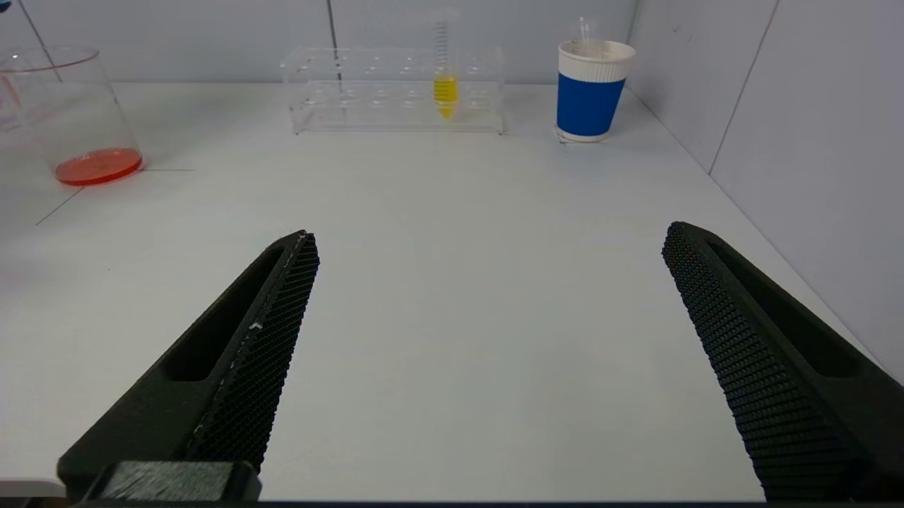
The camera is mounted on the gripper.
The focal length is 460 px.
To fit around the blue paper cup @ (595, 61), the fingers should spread 6.2 centimeters.
